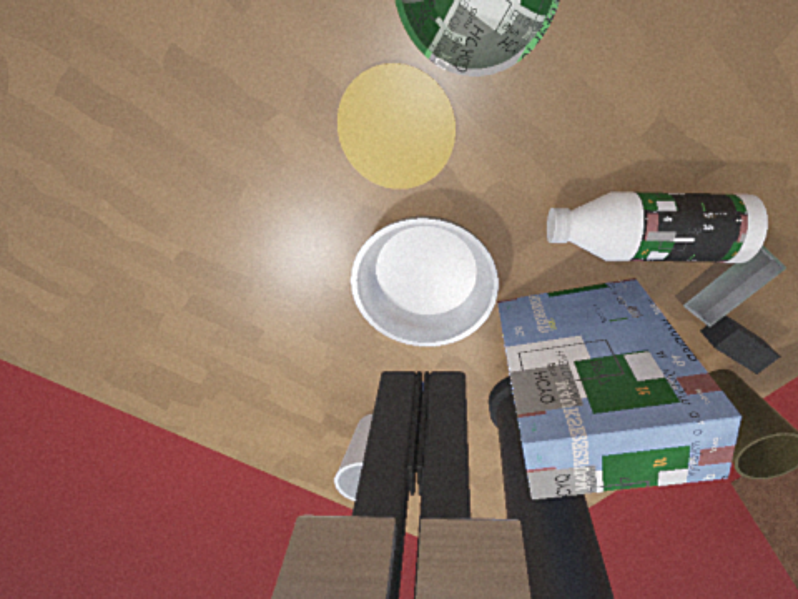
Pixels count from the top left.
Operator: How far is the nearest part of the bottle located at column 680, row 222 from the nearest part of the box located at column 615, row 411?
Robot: ~0.04 m
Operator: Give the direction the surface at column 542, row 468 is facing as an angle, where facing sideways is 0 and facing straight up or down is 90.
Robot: ~90°
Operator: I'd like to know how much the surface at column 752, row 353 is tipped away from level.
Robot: ~1°
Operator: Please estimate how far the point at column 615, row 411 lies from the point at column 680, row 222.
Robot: ~0.16 m
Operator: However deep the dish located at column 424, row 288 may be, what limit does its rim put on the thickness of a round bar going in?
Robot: ~0.13 m
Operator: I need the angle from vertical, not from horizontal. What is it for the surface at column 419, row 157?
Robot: ~90°
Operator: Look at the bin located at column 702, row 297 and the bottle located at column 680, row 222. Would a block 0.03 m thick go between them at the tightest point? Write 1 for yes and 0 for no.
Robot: 0
